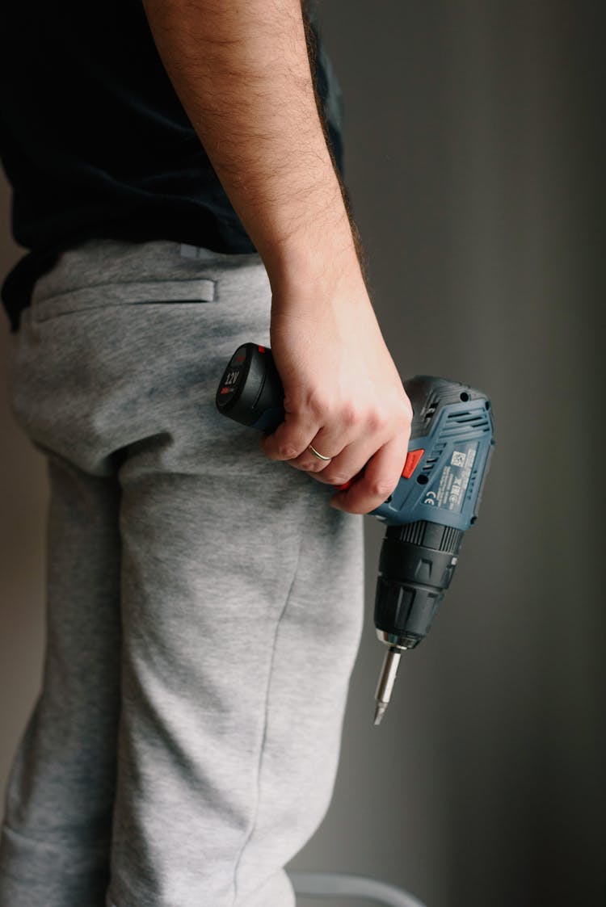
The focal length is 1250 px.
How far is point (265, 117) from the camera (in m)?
0.726
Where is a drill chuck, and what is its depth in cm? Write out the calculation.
Location: (413, 580)
Edges: (393, 645), (431, 522)
Size in the image = sqrt((431 - 393)^2 + (645 - 522)^2) = 129 px
Actual size: about 8.8 cm
Depth = focal length * actual size / size in the image = 1250 * 8.8 / 129 = 85.3 cm
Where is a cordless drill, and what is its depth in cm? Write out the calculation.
Location: (414, 495)
Edges: (251, 343), (448, 585)
Size in the image = sqrt((448 - 251)^2 + (585 - 343)^2) = 312 px
Actual size: about 21.3 cm
Depth = focal length * actual size / size in the image = 1250 * 21.3 / 312 = 85.3 cm
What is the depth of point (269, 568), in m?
0.832
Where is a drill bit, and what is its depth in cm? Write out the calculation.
Location: (386, 681)
Edges: (376, 725), (394, 646)
Size in the image = sqrt((394 - 376)^2 + (725 - 646)^2) = 81 px
Actual size: about 5.9 cm
Depth = focal length * actual size / size in the image = 1250 * 5.9 / 81 = 91.0 cm
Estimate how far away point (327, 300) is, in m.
0.749
